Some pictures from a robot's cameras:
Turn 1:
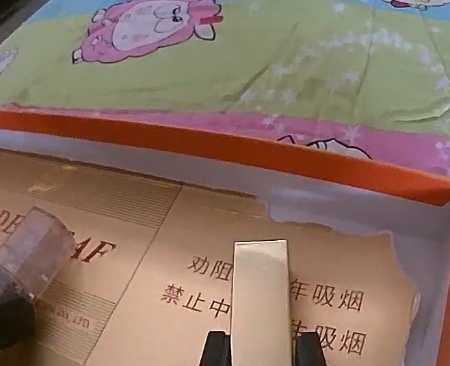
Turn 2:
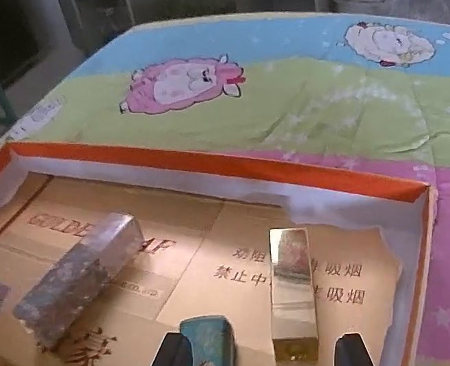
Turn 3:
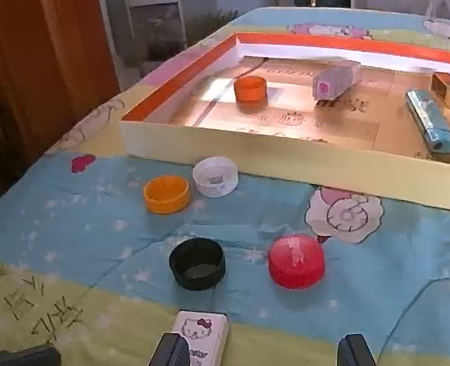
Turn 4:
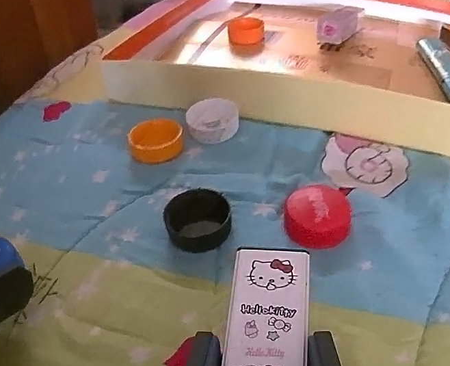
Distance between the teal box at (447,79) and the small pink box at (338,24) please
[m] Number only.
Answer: 0.093
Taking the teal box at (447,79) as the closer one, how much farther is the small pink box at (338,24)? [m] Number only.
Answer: 0.043
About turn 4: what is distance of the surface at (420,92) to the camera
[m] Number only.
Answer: 0.265
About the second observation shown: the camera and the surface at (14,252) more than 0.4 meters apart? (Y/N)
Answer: N
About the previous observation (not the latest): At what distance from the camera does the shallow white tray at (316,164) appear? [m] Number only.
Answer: 0.267
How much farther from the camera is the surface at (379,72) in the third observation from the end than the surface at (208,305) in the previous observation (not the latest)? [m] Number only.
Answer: 0.122
